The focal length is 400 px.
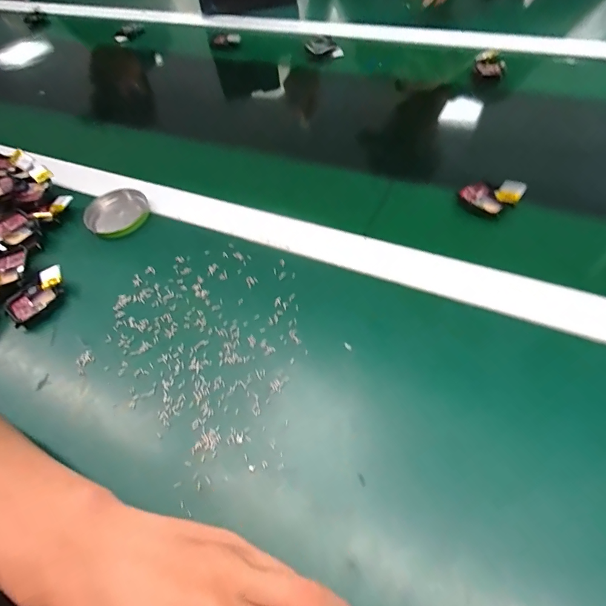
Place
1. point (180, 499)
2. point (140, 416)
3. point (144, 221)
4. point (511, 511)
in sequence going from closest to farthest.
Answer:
point (180, 499)
point (140, 416)
point (511, 511)
point (144, 221)

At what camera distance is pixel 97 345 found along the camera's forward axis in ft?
1.080

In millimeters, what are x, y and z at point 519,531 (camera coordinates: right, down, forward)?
(172, 182, 324)

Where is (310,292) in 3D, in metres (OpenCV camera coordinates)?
(0.006, -0.009, 0.341)

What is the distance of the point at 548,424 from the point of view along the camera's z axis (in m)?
0.323

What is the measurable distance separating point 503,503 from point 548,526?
1.30 inches

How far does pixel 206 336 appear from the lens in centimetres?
32.6

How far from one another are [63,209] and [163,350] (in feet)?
0.718

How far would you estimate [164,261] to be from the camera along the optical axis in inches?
14.83

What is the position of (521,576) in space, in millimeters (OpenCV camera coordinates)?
(169, 213, 317)

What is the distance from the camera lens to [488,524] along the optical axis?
33.1 cm

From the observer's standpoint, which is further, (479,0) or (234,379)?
(479,0)

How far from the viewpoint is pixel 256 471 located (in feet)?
0.870

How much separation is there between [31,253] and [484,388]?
1.451ft

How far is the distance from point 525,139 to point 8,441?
73.1 centimetres

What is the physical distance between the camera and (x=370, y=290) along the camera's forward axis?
33.7 centimetres

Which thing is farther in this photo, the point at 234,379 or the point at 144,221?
the point at 144,221

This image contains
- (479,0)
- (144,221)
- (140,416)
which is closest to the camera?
(140,416)

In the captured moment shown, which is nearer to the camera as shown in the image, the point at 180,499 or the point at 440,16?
the point at 180,499

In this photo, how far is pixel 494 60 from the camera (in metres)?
0.534

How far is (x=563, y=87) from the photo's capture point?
0.574 m

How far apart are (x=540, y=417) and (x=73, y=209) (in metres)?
0.487

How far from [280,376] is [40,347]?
0.216 m
